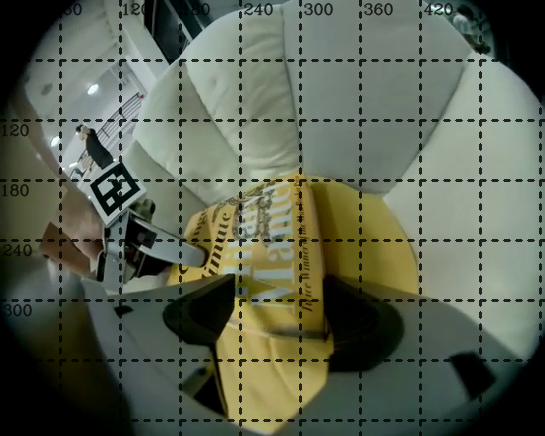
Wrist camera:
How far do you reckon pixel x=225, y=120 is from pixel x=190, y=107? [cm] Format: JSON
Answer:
{"estimate_cm": 8.5}
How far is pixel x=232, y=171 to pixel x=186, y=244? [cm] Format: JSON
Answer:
{"estimate_cm": 18.9}
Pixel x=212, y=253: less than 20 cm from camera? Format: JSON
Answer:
{"estimate": true}
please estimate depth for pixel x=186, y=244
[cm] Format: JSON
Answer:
{"estimate_cm": 13.1}
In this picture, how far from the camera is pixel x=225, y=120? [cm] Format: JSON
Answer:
{"estimate_cm": 19.7}
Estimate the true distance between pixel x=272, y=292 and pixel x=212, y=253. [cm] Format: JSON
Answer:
{"estimate_cm": 8.1}
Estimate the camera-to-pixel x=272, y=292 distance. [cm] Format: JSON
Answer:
{"estimate_cm": 8.2}
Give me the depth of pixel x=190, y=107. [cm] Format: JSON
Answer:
{"estimate_cm": 17.9}
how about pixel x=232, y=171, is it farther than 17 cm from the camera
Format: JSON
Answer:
{"estimate": true}
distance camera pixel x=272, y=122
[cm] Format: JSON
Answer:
{"estimate_cm": 18.3}
